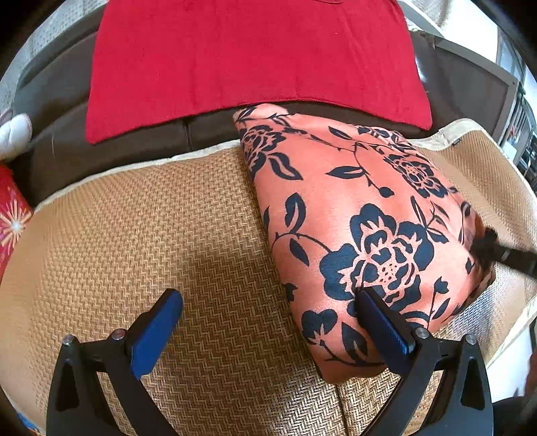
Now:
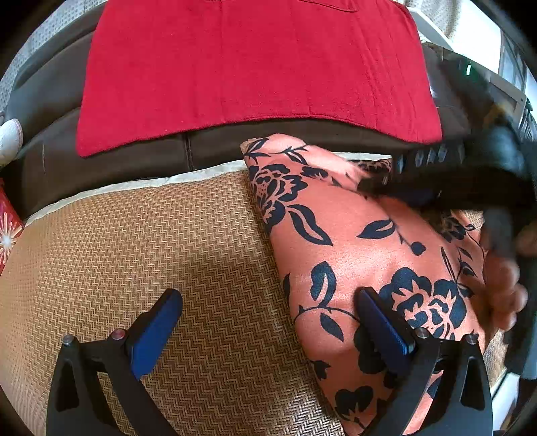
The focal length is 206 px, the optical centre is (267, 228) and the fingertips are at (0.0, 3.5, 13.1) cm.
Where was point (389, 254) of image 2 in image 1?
[356, 191]
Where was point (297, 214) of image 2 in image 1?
[275, 159]
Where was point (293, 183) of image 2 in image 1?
[274, 138]
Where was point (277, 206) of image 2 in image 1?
[259, 155]
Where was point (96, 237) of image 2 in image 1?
[100, 222]
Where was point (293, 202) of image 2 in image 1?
[272, 151]
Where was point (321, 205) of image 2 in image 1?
[296, 152]
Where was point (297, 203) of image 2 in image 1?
[276, 151]
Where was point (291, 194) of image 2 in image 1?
[272, 145]
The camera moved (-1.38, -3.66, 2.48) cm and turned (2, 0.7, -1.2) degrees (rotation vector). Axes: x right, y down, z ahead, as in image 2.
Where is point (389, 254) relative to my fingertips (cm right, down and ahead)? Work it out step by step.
Match in image 1: (356, 191)
Lens distortion: too large to triangulate
Estimated depth ≈ 11.8 cm
Right of the camera ≈ 8.1 cm
Down from the camera ≈ 1.7 cm
Offset = (right, down, depth) - fingertips = (8.1, 1.7, 11.8) - (0.0, 3.5, 13.1) = (8.1, -1.8, -1.3) cm
Between the fingers? no
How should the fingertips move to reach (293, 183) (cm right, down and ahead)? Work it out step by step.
Match in image 1: (274, 138)
Lens distortion: too large to triangulate
Estimated depth ≈ 15.9 cm
Right of the camera = (x - centre x) * depth / focal length = (293 - 267) * 15.9 / 206 = 2.0 cm
Down from the camera = (y - centre y) * depth / focal length = (183 - 228) * 15.9 / 206 = -3.5 cm
Offset = (right, down, depth) - fingertips = (2.0, -3.5, 15.9) - (0.0, 3.5, 13.1) = (2.0, -7.0, 2.8) cm
Between the fingers? no
